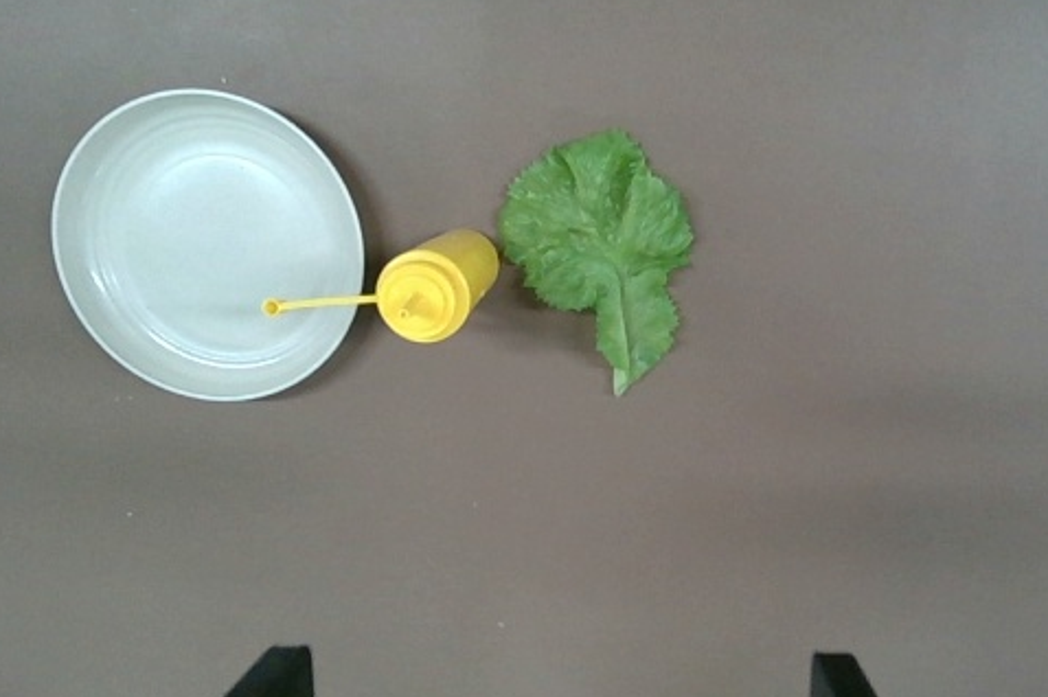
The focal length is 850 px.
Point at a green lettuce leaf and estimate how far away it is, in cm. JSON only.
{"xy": [604, 244], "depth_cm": 55.3}
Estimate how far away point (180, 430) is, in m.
0.593
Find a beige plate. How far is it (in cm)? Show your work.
Location: (196, 240)
Endpoints: (51, 245), (365, 245)
Apparent span = 365 - 51 = 314 px
Actual span ~ 19.8 cm
Distance = focal length * actual span / apparent span = 850 * 19.8 / 314 = 53.6 cm
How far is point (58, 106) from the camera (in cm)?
54.0
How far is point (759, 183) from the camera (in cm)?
55.9
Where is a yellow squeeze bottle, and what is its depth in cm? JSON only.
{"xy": [433, 290], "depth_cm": 41.8}
